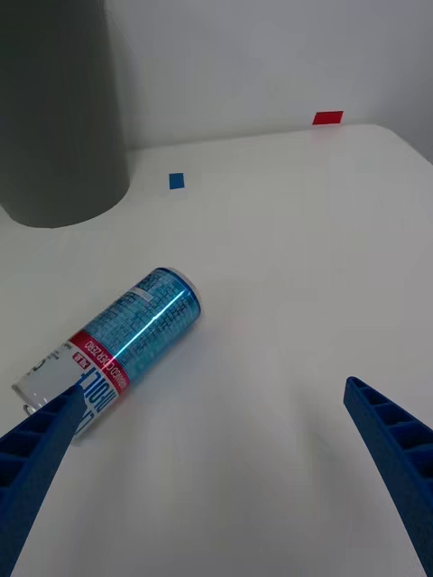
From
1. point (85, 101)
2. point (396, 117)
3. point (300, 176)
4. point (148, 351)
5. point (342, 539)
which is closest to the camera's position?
point (342, 539)

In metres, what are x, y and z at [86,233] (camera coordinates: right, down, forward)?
(-0.142, -0.065, 0.396)

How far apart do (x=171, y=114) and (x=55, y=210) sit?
0.232 metres

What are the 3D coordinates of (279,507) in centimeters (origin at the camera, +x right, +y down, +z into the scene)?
(3.9, 12.8, 20.8)

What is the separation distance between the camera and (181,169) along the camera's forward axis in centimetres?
48.1

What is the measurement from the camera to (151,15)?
0.415 m

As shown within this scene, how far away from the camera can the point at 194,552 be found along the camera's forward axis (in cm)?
19.5

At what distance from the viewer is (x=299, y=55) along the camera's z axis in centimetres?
47.0

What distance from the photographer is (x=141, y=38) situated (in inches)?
16.94

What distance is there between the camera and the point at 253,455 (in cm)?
22.8

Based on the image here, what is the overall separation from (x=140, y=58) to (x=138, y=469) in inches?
18.44

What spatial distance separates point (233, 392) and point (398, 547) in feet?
0.420

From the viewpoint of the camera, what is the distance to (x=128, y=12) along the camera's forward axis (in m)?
0.409

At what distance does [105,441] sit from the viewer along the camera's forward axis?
0.239 metres

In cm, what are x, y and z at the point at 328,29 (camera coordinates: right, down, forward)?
(14.9, -33.8, 45.1)

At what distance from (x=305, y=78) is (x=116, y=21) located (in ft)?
0.843

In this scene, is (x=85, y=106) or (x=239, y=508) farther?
(x=85, y=106)

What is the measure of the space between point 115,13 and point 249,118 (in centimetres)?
21.6

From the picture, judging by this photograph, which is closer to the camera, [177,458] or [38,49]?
[177,458]

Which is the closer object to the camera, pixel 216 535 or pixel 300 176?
pixel 216 535

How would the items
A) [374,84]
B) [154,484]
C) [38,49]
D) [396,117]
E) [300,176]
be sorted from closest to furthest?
[154,484], [38,49], [300,176], [374,84], [396,117]

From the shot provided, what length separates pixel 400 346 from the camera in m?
0.277

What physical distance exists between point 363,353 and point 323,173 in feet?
0.896
